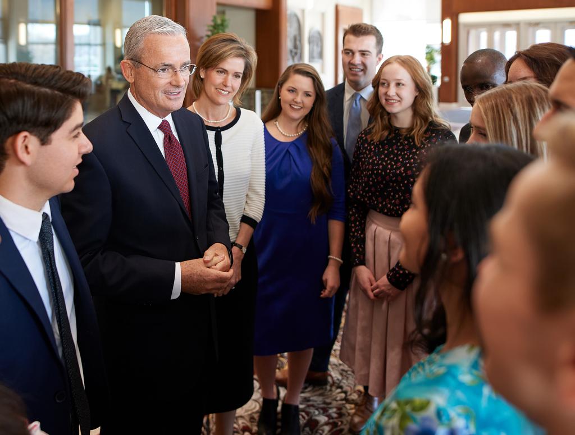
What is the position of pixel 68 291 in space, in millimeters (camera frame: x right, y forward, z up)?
(-641, 1829, -216)

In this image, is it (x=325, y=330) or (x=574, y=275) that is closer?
(x=574, y=275)

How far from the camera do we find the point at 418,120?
3033 millimetres

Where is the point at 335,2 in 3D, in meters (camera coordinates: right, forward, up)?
(0.87, 11.26, 3.88)

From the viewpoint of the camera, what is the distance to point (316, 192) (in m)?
3.24

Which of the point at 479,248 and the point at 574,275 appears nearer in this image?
the point at 574,275

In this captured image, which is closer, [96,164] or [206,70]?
[96,164]

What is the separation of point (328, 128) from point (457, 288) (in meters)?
2.25

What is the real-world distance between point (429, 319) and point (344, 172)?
1968 millimetres

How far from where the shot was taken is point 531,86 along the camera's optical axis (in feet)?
6.29

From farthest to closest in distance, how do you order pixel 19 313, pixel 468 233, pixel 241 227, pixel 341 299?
pixel 341 299 → pixel 241 227 → pixel 19 313 → pixel 468 233

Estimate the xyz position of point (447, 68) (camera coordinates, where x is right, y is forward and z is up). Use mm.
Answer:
(1540, 5996, 1430)

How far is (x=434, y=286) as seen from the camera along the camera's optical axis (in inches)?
47.8

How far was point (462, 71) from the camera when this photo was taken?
3471 millimetres

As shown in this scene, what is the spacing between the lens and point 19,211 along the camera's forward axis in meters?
1.63

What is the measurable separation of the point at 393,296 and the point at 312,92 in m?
1.15

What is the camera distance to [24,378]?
1.59 m

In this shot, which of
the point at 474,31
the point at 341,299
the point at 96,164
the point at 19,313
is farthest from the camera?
the point at 474,31

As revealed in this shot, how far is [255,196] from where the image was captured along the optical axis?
9.93ft

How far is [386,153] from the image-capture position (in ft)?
9.88

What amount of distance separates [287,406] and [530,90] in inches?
85.7

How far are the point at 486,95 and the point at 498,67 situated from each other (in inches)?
63.5

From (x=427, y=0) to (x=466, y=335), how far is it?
39.2ft
